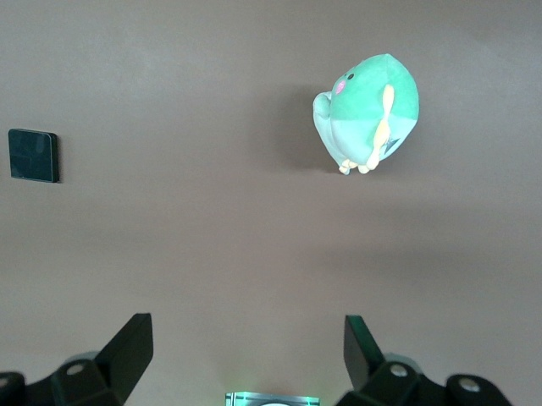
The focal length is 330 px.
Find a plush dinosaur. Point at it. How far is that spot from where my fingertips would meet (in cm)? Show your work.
Where the fingertips would meet: pixel (251, 323), depth ≈ 16.4 cm
Plush dinosaur: pixel (368, 112), depth ≈ 36.2 cm
Forward = object depth − fingertip depth = 36.2 − 16.4 = 19.8 cm
Right of the fingertips ≈ 11.7 cm
Down from the fingertips ≈ -16.2 cm
Total distance = √(forward² + right² + down²) = √(19.8² + 11.7² + (-16.2)²) = 28.1 cm
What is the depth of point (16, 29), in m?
0.513
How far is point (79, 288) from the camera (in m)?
0.620
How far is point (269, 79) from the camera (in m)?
0.524
